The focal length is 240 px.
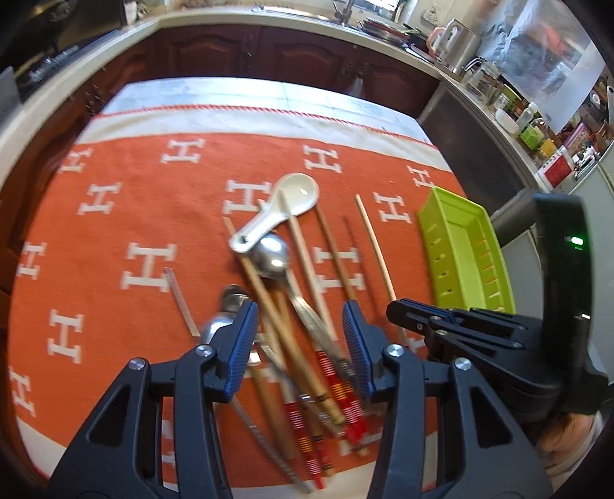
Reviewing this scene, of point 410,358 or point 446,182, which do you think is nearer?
point 410,358

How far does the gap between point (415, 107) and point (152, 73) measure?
1115 millimetres

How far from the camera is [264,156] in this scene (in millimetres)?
266

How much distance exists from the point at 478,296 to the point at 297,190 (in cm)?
27.5

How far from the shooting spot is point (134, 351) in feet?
0.442

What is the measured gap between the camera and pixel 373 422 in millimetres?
150

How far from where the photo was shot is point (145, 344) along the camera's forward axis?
0.461ft

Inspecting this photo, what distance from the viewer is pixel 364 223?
25.2 centimetres

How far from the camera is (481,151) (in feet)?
2.013

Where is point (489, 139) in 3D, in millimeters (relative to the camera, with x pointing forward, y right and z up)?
(562, 649, 354)

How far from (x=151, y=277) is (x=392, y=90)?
107.7 centimetres

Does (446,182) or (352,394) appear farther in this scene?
(446,182)

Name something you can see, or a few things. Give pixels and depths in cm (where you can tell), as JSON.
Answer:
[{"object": "kettle", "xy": [457, 38]}, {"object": "metal spoon", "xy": [273, 257], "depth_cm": 18.9}, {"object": "metal knife", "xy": [180, 299], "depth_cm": 16.6}, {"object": "white ceramic spoon", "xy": [280, 207], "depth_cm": 22.3}]

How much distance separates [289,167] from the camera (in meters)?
0.266

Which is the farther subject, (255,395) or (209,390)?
(255,395)

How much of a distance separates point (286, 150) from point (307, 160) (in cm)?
2.9

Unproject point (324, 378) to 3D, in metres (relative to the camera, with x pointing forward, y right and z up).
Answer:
(0.163, 0.018, -0.107)

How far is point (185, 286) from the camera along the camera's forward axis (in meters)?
0.173
